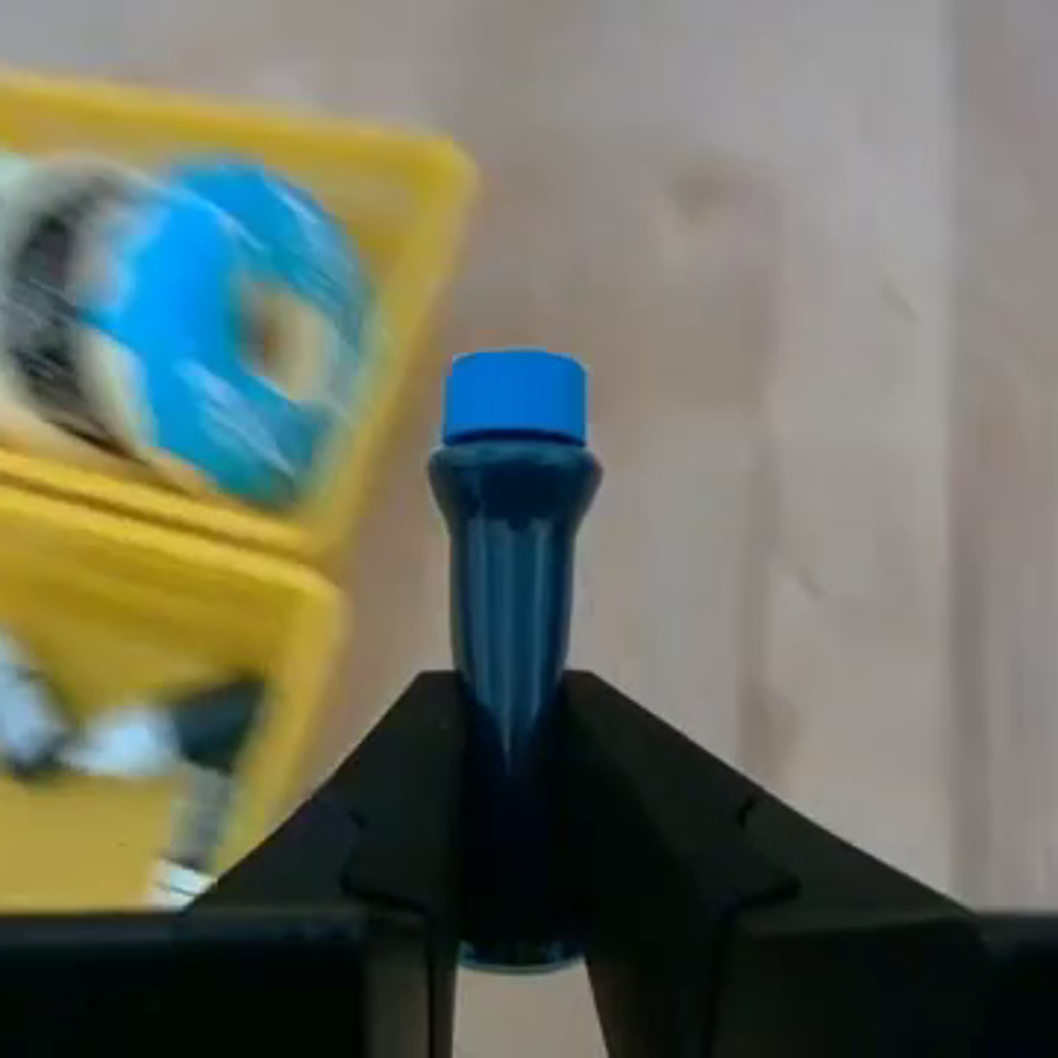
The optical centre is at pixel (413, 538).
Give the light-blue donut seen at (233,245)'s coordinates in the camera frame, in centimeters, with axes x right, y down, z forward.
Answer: (-3.9, -6.5, 20.9)
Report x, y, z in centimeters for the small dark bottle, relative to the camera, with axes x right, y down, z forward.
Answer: (1.0, -0.8, 10.0)
